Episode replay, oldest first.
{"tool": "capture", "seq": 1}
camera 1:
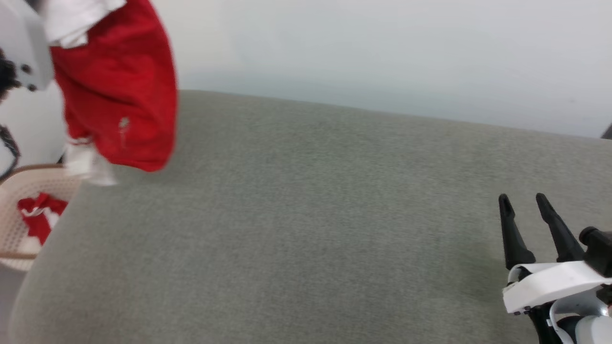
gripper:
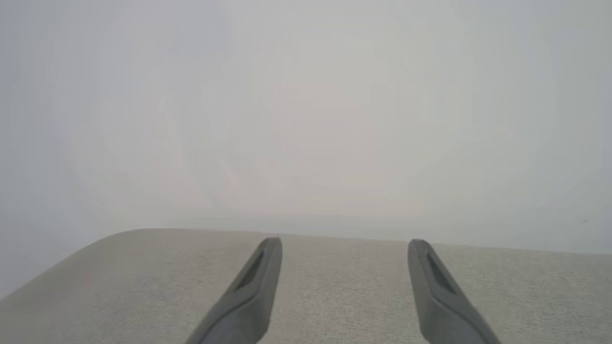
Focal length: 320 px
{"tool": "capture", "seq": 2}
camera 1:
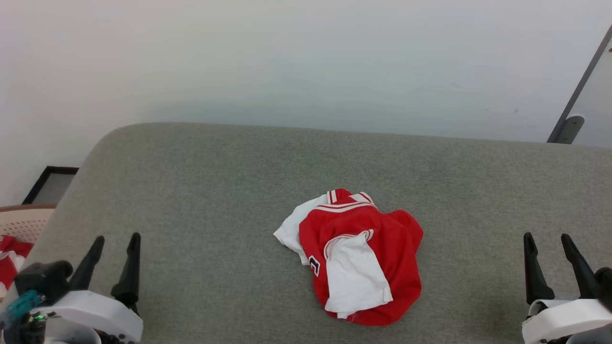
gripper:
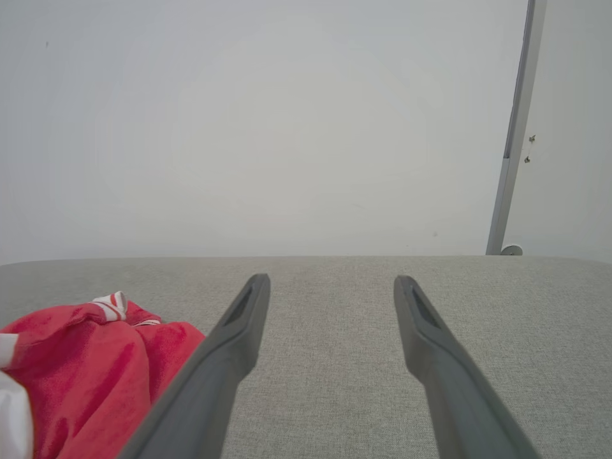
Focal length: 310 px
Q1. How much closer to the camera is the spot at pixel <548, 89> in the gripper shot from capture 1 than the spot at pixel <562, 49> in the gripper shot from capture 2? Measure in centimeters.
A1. 6.7 cm.

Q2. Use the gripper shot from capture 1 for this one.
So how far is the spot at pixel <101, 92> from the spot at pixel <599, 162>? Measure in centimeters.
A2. Approx. 89.1 cm.

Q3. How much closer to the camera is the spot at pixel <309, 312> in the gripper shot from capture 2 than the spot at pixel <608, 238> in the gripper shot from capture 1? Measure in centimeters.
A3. 10.9 cm.

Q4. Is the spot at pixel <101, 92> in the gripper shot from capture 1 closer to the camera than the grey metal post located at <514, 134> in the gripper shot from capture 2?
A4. No.

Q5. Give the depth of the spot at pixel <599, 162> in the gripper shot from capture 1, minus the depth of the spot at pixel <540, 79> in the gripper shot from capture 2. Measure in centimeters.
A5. -8.7 cm.

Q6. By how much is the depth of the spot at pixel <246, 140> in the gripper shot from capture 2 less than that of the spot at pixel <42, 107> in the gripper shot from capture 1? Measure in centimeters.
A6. 21.7 cm.

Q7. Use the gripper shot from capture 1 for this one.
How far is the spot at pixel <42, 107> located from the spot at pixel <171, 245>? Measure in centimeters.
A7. Approx. 53.4 cm.

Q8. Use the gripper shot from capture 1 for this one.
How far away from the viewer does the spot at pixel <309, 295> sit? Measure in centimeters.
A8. Approx. 33.6 cm.

